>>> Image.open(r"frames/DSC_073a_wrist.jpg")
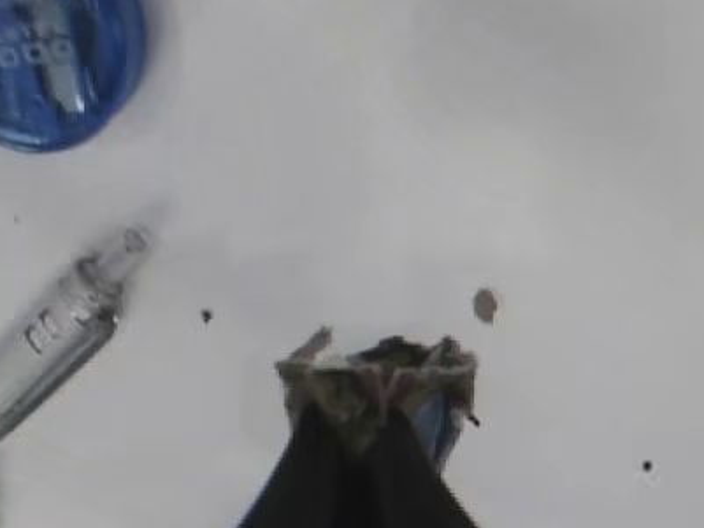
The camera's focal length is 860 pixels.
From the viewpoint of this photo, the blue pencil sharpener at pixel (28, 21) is 141 millimeters away.
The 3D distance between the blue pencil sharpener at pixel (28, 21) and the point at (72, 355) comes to 72 millimeters.
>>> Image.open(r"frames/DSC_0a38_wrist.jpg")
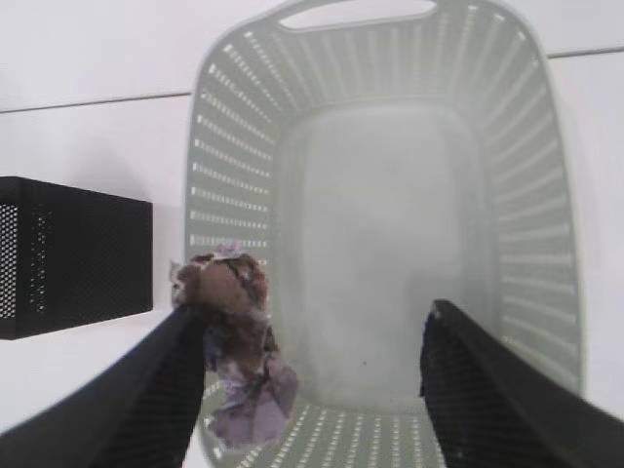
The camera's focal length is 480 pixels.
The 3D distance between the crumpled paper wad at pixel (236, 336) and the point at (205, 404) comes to 105 millimeters.
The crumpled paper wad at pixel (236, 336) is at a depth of 120 millimeters.
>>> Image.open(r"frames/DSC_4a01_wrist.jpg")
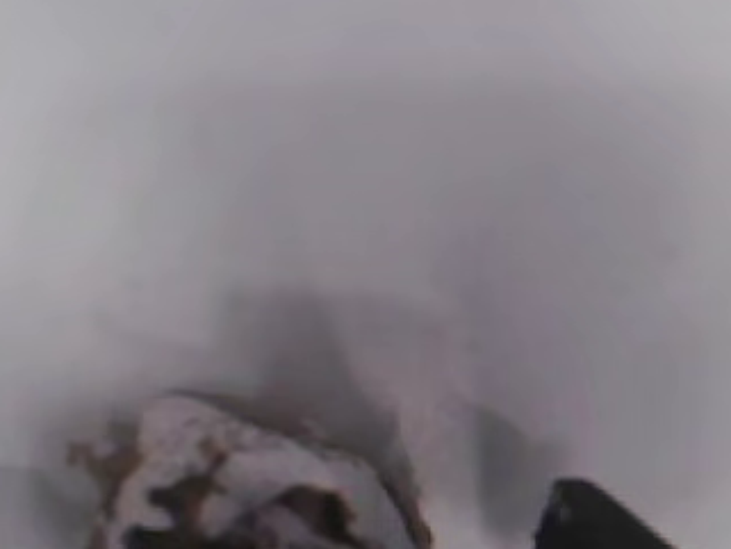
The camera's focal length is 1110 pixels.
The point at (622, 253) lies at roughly 121 millimeters from the camera.
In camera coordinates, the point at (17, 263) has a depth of 116 millimeters.
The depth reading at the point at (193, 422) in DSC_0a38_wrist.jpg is 110 millimeters.
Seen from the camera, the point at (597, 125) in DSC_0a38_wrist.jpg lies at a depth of 261 millimeters.
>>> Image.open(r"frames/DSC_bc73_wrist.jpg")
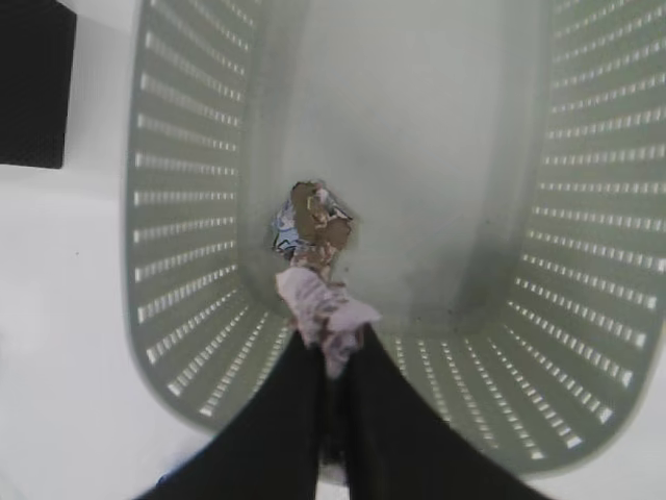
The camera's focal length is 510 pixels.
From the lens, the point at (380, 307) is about 231 millimeters away.
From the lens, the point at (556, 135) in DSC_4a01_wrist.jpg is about 115 millimeters away.
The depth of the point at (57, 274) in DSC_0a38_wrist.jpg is 228 millimeters.
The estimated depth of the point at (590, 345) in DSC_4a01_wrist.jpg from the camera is 125 millimeters.
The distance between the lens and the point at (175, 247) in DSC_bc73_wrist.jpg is 173 millimeters.
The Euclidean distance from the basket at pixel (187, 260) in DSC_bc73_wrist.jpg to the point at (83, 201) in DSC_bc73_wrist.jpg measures 84 millimeters.
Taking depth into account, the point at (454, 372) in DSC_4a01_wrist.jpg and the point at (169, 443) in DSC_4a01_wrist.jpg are 36 millimeters apart.
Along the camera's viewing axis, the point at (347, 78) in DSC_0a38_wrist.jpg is 257 millimeters out.
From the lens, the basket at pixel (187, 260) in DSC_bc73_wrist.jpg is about 183 millimeters away.
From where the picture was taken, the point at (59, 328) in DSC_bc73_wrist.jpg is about 237 millimeters away.
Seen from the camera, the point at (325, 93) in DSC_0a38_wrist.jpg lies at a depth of 272 millimeters.
